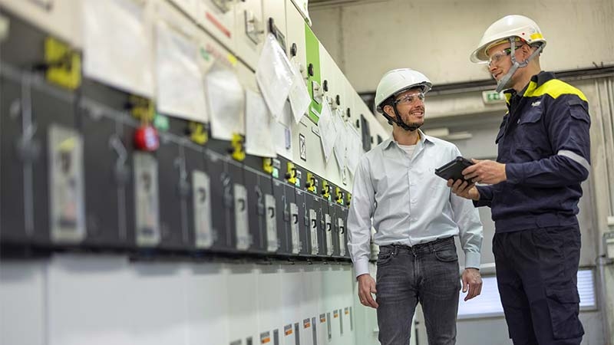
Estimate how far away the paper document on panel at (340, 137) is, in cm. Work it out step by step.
Edges: (339, 114), (339, 171)
Real size ≈ 34.9 cm
Apparent size = 171 - 114 = 57 px
Focal length ≈ 670 px
Depth = focal length * real size / apparent size = 670 * 34.9 / 57 = 410.2 cm
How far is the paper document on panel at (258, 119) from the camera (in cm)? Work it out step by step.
Edges: (260, 94), (259, 156)
Real size ≈ 21.1 cm
Apparent size = sqrt((260 - 259)^2 + (156 - 94)^2) = 62 px
Depth = focal length * real size / apparent size = 670 * 21.1 / 62 = 228.0 cm
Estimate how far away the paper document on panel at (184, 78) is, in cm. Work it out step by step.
Edges: (164, 22), (175, 116)
Real size ≈ 23.6 cm
Apparent size = sqrt((175 - 164)^2 + (116 - 22)^2) = 95 px
Depth = focal length * real size / apparent size = 670 * 23.6 / 95 = 166.4 cm
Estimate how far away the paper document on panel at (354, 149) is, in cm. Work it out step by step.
Edges: (350, 124), (351, 175)
Real size ≈ 34.7 cm
Apparent size = sqrt((351 - 350)^2 + (175 - 124)^2) = 51 px
Depth = focal length * real size / apparent size = 670 * 34.7 / 51 = 455.9 cm
